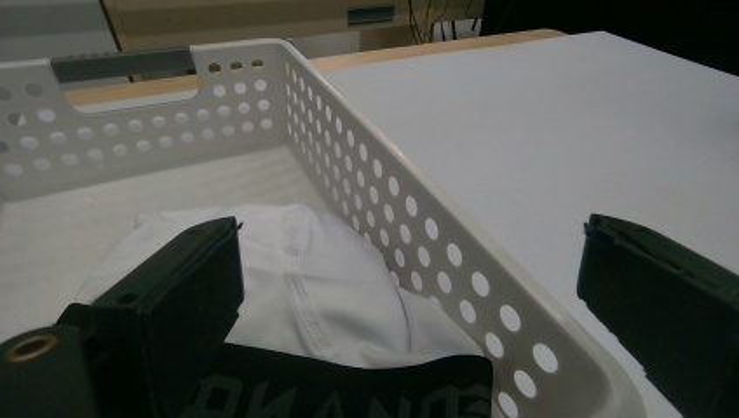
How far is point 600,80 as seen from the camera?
0.469 m

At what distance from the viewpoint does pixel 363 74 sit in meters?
0.446

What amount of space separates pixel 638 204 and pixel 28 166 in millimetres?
425

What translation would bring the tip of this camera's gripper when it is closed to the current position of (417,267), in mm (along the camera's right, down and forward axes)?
(11, 18, 53)

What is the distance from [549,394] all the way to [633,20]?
4.444 feet

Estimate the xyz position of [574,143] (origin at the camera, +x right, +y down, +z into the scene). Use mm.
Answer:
(188, -60, 347)

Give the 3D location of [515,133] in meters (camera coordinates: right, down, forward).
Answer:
(0.137, -0.072, 0.357)

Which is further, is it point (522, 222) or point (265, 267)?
point (522, 222)

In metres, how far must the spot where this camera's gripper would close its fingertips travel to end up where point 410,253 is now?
0.057

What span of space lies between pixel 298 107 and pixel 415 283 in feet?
0.517

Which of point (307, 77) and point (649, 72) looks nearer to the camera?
point (307, 77)

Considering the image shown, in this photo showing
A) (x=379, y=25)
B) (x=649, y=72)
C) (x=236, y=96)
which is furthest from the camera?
(x=379, y=25)

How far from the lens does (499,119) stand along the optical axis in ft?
1.231

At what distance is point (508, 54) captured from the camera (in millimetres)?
526

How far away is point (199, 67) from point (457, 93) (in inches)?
10.56

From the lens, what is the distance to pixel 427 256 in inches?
6.18

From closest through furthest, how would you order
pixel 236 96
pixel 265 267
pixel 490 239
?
pixel 490 239 < pixel 265 267 < pixel 236 96

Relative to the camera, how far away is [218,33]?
130.9 centimetres

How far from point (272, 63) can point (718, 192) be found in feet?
1.193

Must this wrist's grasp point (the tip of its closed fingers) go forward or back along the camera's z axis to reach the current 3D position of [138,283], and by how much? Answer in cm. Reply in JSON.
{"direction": "back", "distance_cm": 4.8}

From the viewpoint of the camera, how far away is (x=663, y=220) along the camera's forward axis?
0.890 feet

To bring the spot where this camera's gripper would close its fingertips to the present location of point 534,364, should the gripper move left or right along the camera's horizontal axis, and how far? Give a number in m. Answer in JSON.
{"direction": "right", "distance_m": 0.041}

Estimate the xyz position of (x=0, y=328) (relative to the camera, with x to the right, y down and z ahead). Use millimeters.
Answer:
(-177, 57, 181)

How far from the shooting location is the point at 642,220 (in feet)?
0.886

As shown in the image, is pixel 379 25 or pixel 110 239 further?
pixel 379 25

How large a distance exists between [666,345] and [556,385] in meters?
0.047

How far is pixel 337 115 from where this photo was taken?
0.210 meters
